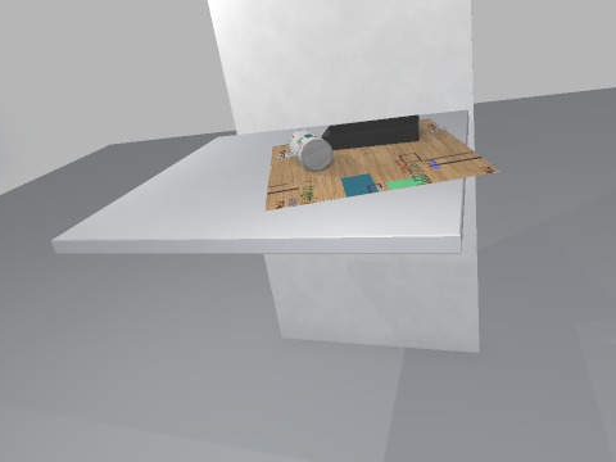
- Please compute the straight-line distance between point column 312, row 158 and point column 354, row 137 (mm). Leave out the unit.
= 165
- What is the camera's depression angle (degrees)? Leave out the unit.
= 24
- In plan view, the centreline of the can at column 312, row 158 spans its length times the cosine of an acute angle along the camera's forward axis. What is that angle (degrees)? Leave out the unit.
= 11
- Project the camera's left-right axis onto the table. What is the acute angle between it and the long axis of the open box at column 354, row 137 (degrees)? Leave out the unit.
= 13
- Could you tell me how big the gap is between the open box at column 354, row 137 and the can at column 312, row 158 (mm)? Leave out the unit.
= 30
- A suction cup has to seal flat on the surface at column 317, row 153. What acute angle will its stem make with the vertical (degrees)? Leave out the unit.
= 90
